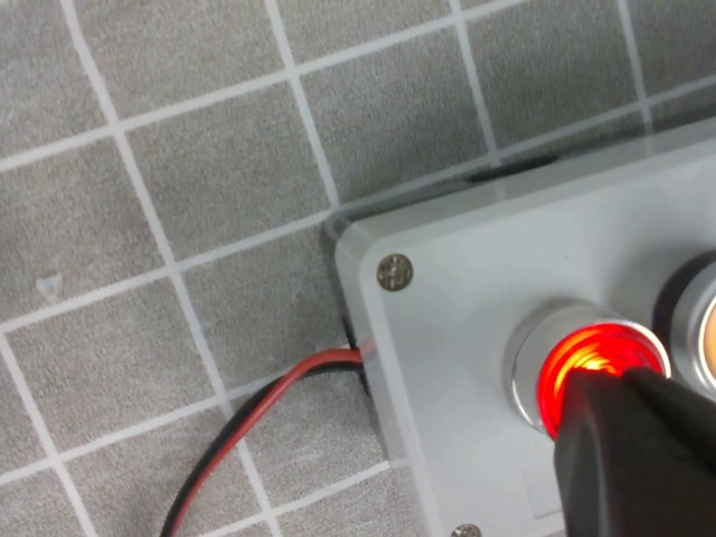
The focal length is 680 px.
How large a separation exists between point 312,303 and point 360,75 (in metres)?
0.06

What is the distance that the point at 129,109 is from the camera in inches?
6.63

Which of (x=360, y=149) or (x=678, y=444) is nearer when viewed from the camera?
(x=678, y=444)

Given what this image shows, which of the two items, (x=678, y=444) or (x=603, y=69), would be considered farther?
(x=603, y=69)

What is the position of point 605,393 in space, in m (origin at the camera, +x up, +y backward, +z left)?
(-0.017, -0.103, -0.038)

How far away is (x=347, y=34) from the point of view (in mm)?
173

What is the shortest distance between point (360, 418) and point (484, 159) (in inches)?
3.13

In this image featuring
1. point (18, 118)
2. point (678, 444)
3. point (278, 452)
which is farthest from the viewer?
point (278, 452)

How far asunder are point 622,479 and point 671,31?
0.15 metres

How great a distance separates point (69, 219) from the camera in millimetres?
171

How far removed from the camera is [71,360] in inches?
6.94

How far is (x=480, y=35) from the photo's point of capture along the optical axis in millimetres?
178

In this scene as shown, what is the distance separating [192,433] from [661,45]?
165mm

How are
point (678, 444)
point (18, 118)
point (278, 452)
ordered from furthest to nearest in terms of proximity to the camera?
point (278, 452)
point (18, 118)
point (678, 444)

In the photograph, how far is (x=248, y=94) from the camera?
0.564 ft

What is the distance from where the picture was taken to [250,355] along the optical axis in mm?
183

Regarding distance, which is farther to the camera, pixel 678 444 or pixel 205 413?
pixel 205 413

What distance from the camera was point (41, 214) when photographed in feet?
0.56

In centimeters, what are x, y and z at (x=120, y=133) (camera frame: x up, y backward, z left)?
(3.6, -16.9, 5.7)

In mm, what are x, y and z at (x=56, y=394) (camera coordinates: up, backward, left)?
(-30, -177, 76)

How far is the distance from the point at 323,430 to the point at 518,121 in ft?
0.33

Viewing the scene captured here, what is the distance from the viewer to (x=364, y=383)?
0.619 feet

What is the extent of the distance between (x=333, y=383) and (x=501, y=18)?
0.11 meters
